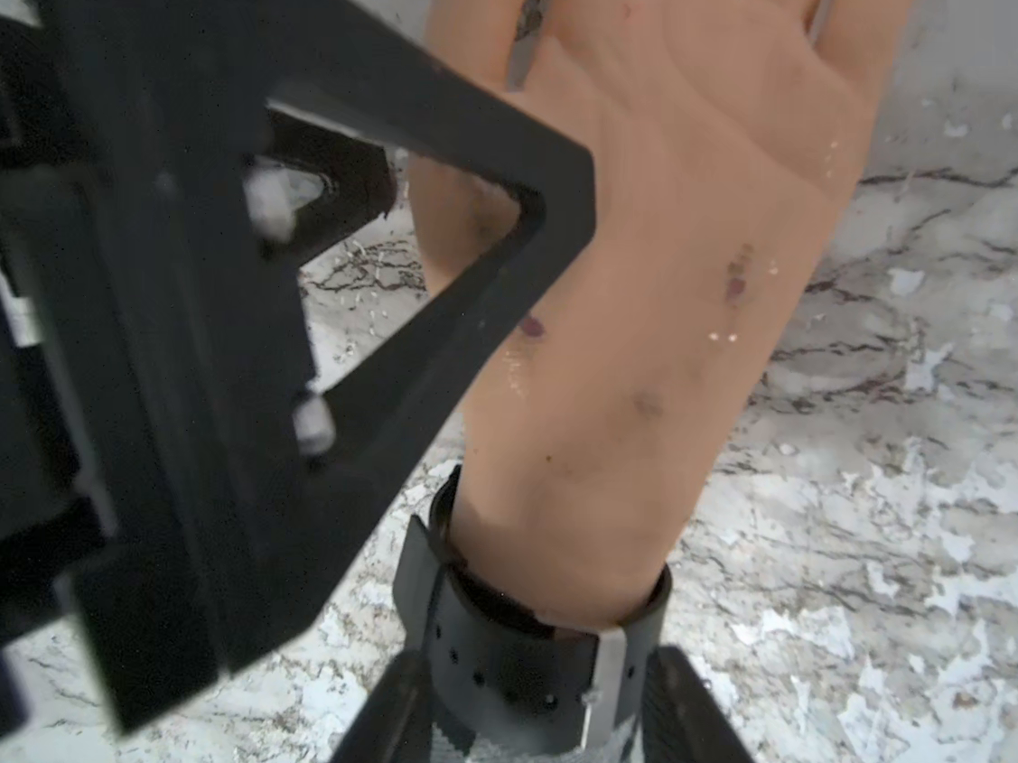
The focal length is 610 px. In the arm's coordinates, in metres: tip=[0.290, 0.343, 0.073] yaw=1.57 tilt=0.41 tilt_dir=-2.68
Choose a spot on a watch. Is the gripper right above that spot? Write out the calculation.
Watch: pixel (567, 688)
Spot straight below the gripper: (572, 521)
Error right in the picture ≈ 0.005 m
Error up in the picture ≈ -0.015 m
Picture right, in the arm's axes = (cos(yaw), sin(yaw)) = (cos(1.57), sin(1.57)) = (0.001, 1.000)
Picture up, in the arm's axes = (-sin(yaw), cos(yaw)) = (-1.000, 0.001)
Move = error right × picture right + error up × picture up = 0.005 × (0.001, 1.000) + (-0.015) × (-1.000, 0.001) = (0.015, 0.005) m
Target = tip + move = (0.290, 0.343) + (0.015, 0.005) = (0.305, 0.348) m
Distance to move = √(0.015² + 0.005²) = 0.016 m
Lined up (within 0.02 m)? 0.016 < 0.02, so yes
